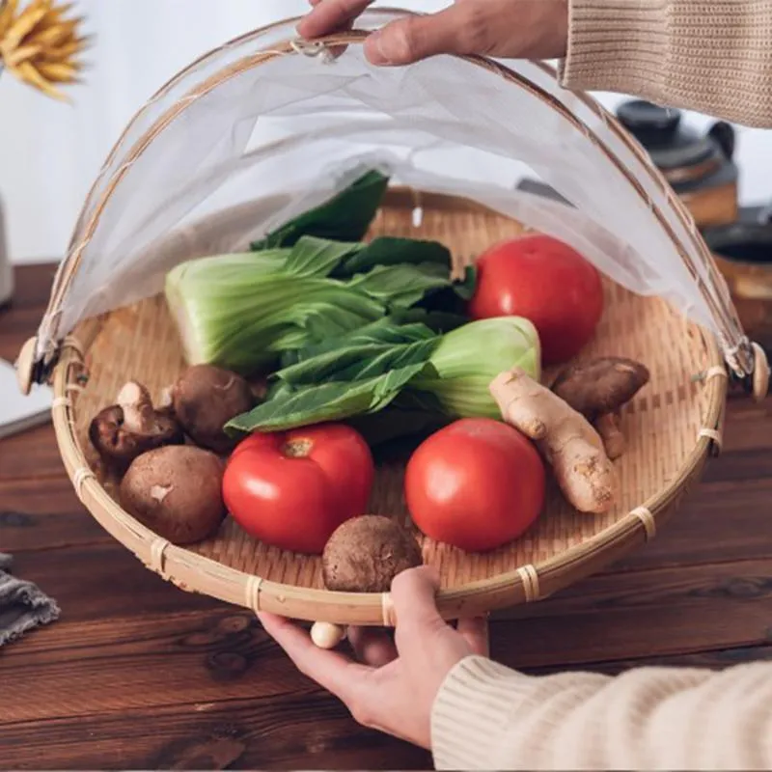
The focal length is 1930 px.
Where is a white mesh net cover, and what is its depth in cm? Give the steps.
Location: (390, 132)
Endpoints: (105, 166), (665, 185)
Size in the image = √((665 − 105)² + (185 − 166)²) = 560 px
True size ≈ 31.1 cm
Distance = focal length × true size ÷ size in the image = 1930 × 31.1 ÷ 560 = 107.2 cm
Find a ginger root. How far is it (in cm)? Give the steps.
Location: (560, 439)
Endpoints: (504, 373), (612, 505)
Size in the image = √((612 − 504)² + (505 − 373)²) = 171 px
True size ≈ 8.8 cm
Distance = focal length × true size ÷ size in the image = 1930 × 8.8 ÷ 171 = 99.3 cm
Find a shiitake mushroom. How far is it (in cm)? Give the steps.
Location: (176, 492)
Endpoints: (126, 471), (225, 513)
Size in the image = √((225 − 126)² + (513 − 471)²) = 108 px
True size ≈ 5.5 cm
Distance = focal length × true size ÷ size in the image = 1930 × 5.5 ÷ 108 = 98.3 cm
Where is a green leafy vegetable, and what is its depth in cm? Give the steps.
Location: (397, 374)
Endpoints: (226, 427), (538, 345)
Size in the image = √((538 − 226)² + (427 − 345)²) = 323 px
True size ≈ 17.5 cm
Distance = focal length × true size ÷ size in the image = 1930 × 17.5 ÷ 323 = 104.6 cm
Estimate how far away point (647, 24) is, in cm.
99.0
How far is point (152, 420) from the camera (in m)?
1.032
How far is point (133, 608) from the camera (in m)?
1.019
